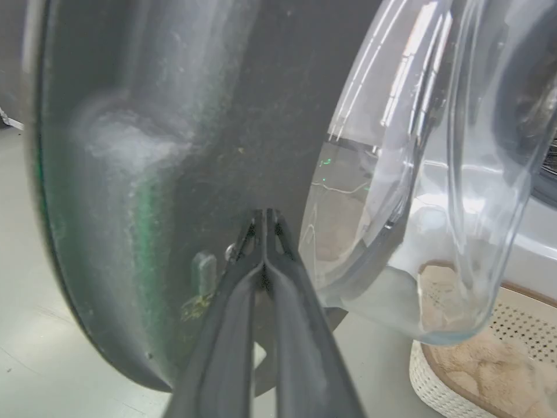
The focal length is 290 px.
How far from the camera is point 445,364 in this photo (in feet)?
1.502

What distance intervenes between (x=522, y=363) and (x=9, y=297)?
1071 mm

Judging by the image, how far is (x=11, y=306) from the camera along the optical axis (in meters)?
0.663

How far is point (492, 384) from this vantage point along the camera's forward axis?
43.5cm

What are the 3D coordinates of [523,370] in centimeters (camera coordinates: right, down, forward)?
(37.2, 24.5, 42.2)

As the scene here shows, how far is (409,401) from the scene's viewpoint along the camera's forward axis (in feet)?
1.662

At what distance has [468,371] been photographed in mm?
449

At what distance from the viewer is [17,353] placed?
1.917ft

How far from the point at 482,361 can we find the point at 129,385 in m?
0.626

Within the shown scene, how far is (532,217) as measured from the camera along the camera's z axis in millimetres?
444

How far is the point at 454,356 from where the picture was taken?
0.461 metres

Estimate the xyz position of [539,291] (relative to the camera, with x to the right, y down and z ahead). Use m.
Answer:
(0.459, 0.145, 0.490)

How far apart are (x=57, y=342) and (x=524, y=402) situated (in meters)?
0.883

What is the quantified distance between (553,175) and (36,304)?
1.073m

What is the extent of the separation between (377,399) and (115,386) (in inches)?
19.65

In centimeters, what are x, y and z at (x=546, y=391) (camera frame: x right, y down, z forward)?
(39.9, 27.2, 40.8)

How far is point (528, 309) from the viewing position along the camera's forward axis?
0.503 metres
